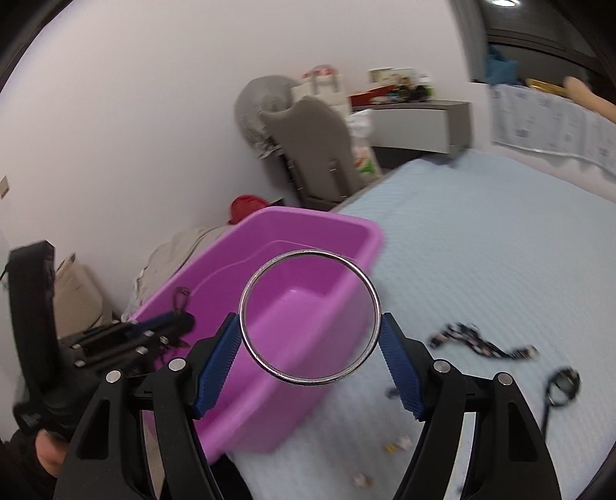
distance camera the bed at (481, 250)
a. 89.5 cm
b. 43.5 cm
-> b
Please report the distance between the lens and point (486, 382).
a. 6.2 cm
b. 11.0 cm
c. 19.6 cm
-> a
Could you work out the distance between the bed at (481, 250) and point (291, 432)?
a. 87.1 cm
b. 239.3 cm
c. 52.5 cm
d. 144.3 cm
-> c
